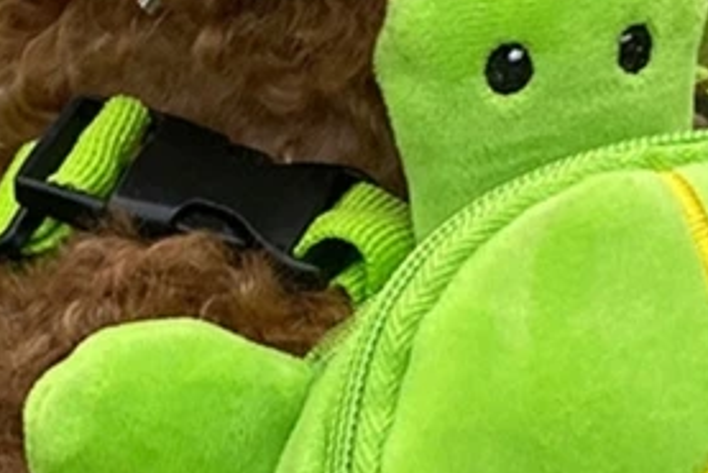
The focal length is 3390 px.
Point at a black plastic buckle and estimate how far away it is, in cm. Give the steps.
Location: (200, 193)
Opposite edges: (21, 177), (361, 180)
Size in pixels = sqrt((361 - 21)^2 + (180 - 177)^2) = 340 px
Real size: about 5.7 cm
Distance from the camera = focal length * real size / size in pixels = 3390 * 5.7 / 340 = 56.8 cm
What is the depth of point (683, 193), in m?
0.504
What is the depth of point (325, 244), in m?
0.561
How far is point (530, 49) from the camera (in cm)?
52.0
